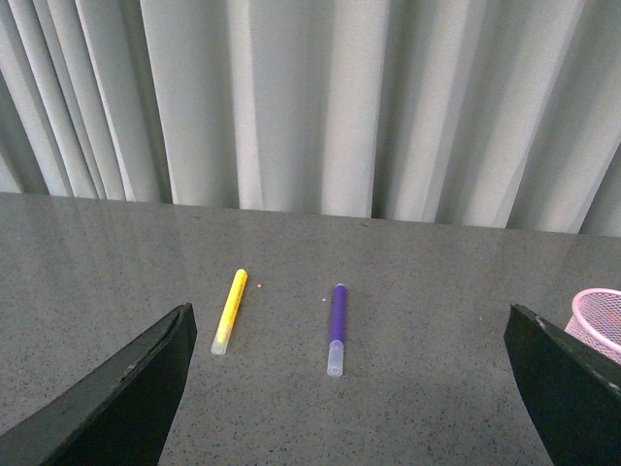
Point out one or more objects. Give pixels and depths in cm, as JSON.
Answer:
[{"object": "purple pen", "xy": [337, 329], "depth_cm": 43.2}, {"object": "yellow marker", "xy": [230, 311], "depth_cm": 44.5}]

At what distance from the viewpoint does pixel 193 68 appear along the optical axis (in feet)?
1.882

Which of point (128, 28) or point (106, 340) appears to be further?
point (128, 28)

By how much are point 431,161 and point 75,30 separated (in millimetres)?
546

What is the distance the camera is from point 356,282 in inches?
20.44

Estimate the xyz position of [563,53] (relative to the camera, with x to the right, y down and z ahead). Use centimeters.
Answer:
(33.4, -24.4, 50.7)

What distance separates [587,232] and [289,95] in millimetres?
576

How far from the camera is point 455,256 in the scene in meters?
0.586

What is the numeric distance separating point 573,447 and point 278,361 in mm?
345

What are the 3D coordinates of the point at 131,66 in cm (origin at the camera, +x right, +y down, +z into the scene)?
(-27.7, -26.6, 59.4)

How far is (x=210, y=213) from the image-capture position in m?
0.666

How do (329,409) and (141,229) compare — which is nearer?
(329,409)

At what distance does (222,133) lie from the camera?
0.650 meters

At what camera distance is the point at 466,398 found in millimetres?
374

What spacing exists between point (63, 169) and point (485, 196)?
73.5 centimetres

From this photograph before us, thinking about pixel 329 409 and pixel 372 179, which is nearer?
pixel 329 409

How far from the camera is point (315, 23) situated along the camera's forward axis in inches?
21.39

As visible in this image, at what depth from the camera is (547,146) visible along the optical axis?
621mm
